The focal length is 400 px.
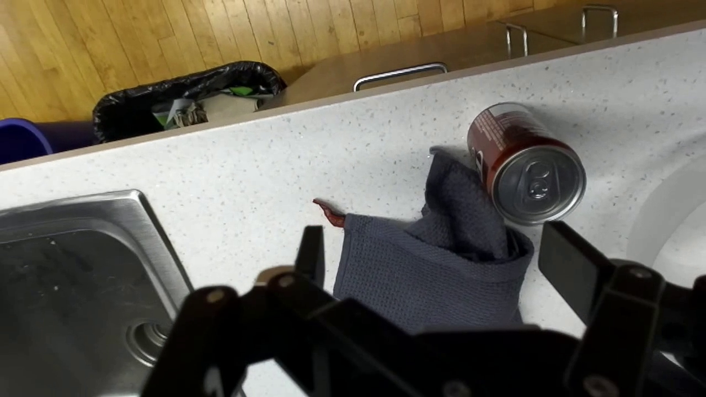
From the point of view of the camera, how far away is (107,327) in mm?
490

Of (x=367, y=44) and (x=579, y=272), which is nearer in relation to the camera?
(x=579, y=272)

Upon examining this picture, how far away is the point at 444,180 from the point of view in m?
0.326

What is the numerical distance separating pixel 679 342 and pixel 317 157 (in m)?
0.285

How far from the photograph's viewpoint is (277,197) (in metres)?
0.381

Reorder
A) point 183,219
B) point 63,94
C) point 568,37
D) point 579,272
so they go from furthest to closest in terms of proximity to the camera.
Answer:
point 63,94
point 568,37
point 183,219
point 579,272

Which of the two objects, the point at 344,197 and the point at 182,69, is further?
the point at 182,69

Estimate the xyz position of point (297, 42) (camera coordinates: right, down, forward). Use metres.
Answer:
(-0.169, -0.451, 1.166)

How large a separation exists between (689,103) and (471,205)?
0.178 metres

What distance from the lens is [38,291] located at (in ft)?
1.562

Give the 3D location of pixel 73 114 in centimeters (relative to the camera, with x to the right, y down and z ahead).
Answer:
(-94.4, -28.3, 135.0)

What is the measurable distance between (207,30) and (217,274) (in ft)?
3.226

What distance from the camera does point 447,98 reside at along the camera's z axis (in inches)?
12.78

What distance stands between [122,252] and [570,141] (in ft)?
1.468

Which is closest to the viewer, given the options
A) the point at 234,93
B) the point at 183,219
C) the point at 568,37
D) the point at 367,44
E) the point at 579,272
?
the point at 579,272

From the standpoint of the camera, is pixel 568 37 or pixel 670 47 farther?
pixel 568 37

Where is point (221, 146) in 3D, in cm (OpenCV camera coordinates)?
(-12.2, -4.8, 36.5)

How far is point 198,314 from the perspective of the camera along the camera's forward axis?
10.1 centimetres

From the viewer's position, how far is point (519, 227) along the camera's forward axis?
365 mm

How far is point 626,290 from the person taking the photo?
0.111 meters

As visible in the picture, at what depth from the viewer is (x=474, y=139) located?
30.8 cm

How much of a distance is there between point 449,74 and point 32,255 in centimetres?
48.1

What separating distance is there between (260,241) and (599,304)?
1.131 ft
